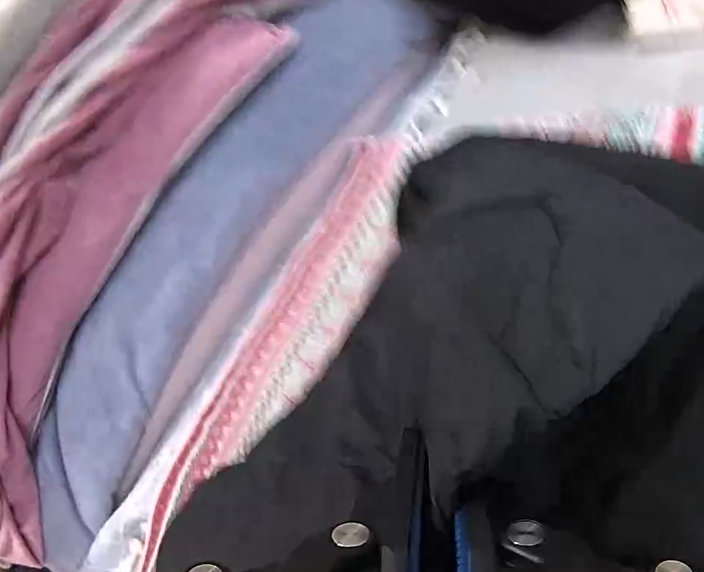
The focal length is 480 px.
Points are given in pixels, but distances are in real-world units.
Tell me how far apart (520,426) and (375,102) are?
0.44 metres

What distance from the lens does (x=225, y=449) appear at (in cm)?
34.9

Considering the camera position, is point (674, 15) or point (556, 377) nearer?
point (556, 377)

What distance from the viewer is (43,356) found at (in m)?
0.41

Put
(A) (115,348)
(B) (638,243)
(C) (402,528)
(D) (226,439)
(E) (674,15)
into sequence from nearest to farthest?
(C) (402,528) → (B) (638,243) → (E) (674,15) → (D) (226,439) → (A) (115,348)

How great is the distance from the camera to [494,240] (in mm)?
131

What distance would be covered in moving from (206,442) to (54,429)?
221 mm

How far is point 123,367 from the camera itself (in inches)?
17.32

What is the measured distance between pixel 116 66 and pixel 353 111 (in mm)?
246

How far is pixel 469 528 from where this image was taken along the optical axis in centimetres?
7.8

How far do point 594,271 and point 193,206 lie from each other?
0.40 m

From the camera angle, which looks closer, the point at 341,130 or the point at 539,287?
the point at 539,287

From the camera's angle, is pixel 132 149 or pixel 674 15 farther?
pixel 132 149

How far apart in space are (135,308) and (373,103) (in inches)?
12.56

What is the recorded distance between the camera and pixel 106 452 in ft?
1.45

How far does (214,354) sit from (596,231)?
15.61 inches

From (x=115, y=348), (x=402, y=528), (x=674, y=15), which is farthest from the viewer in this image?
(x=115, y=348)

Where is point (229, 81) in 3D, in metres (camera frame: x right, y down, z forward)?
(-0.120, -0.189, 0.402)

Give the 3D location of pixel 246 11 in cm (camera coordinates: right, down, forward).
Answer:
(-11.7, -27.3, 41.0)

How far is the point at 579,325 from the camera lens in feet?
0.33

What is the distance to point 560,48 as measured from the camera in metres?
0.32

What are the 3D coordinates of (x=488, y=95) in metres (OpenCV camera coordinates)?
(0.106, -0.159, 0.356)

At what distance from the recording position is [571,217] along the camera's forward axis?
0.398ft
